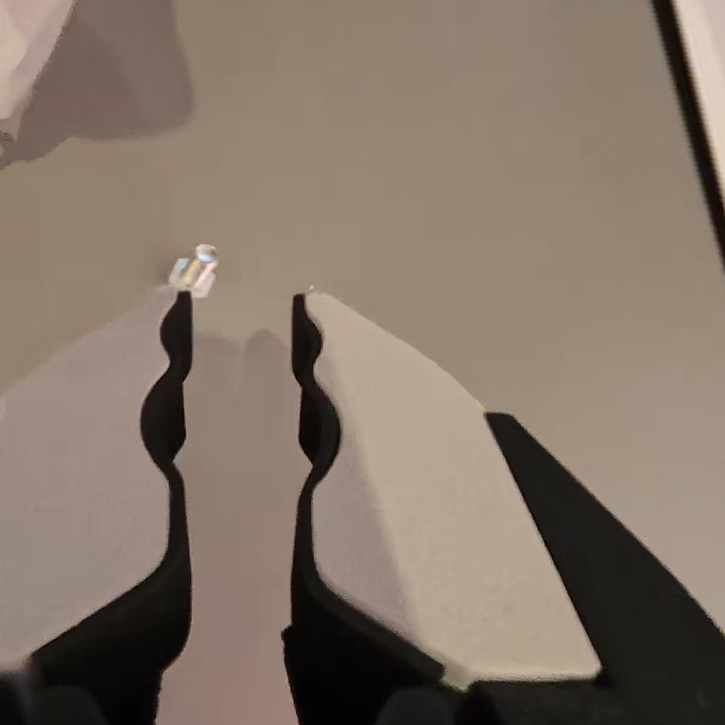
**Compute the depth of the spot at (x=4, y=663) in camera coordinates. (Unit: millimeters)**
57

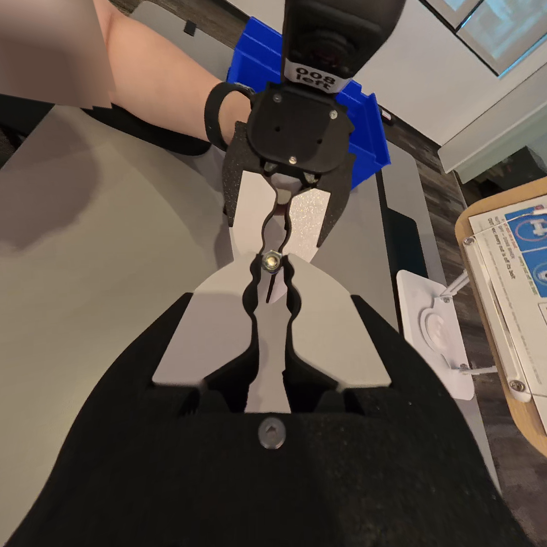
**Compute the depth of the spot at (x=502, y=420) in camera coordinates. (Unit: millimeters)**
1541

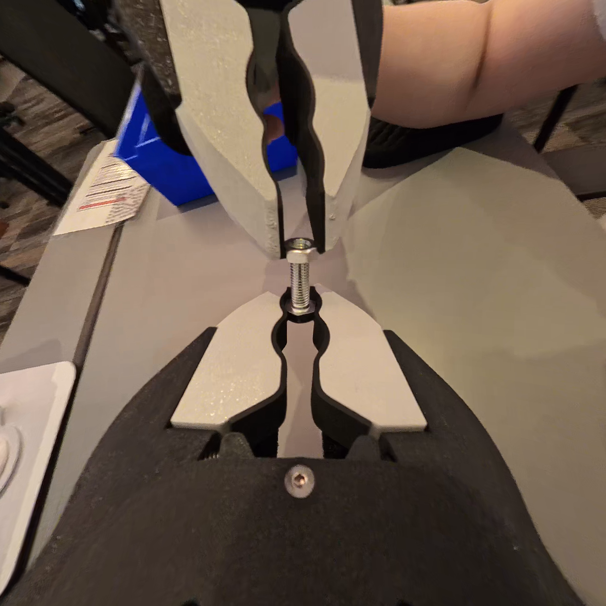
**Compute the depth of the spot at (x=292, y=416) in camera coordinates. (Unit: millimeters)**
232

